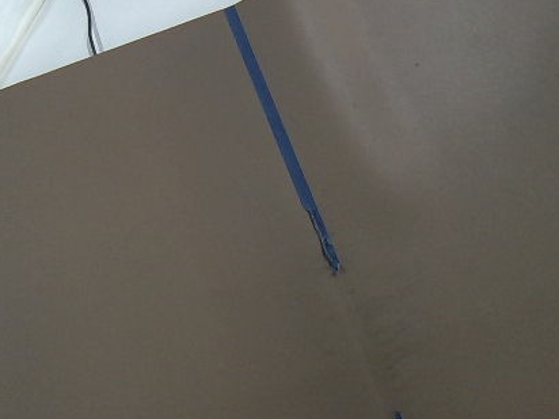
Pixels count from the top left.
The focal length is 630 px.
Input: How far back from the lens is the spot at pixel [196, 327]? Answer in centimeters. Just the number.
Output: 45.4
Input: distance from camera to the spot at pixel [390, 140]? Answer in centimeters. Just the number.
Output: 49.9
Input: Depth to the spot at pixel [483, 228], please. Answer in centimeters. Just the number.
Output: 46.8
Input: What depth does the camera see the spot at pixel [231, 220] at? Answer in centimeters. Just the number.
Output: 48.3
